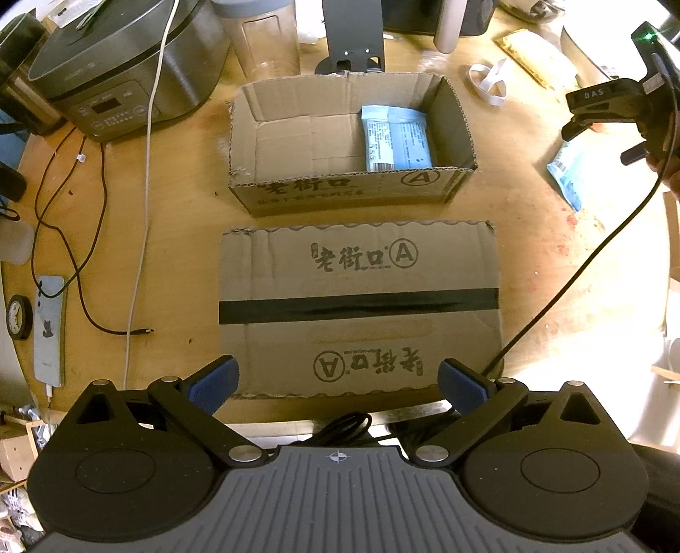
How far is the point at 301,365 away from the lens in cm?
22.2

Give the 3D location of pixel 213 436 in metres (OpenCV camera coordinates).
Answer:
(-0.029, 0.035, 0.065)

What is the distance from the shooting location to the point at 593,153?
1.142ft

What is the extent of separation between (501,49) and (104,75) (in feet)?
1.912

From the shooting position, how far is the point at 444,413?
0.293m

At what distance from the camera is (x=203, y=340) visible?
30.8 cm

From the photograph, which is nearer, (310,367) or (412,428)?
(310,367)

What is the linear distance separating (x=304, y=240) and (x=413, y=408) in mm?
196

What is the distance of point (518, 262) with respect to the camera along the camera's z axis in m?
0.321

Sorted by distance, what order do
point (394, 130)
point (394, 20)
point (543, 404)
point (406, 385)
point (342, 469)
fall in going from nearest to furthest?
point (342, 469)
point (543, 404)
point (406, 385)
point (394, 130)
point (394, 20)

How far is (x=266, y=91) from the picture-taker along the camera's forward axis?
0.288m

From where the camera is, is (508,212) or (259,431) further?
(508,212)

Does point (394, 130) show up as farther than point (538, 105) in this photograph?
No

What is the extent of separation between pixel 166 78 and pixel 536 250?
0.464 meters

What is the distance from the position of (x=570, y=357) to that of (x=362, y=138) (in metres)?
0.369

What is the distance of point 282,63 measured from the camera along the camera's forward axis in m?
0.295

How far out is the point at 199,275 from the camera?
1.044 feet

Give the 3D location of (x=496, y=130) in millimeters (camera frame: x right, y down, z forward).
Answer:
(213, -209, 347)

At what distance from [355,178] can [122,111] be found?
284 millimetres

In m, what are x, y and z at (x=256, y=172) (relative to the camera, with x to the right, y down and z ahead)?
(-0.089, -0.127, 0.329)

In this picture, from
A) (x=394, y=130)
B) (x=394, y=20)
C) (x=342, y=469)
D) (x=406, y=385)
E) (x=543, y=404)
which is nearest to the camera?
(x=342, y=469)

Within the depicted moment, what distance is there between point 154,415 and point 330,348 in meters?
0.152

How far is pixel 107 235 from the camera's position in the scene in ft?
1.067
